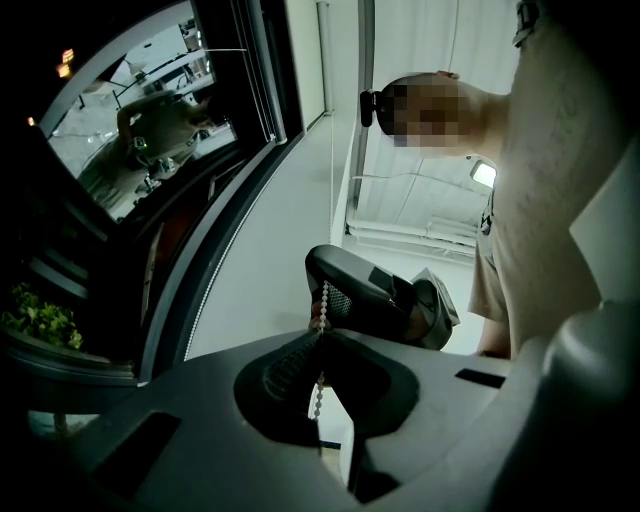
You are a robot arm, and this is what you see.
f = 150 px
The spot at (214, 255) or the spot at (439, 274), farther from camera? The spot at (439, 274) is more distant.
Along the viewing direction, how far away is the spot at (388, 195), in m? Roughly 1.71m from the viewpoint.
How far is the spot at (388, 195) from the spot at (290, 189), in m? It comes to 1.68m.
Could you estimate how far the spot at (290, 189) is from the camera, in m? 0.42m, roughly.
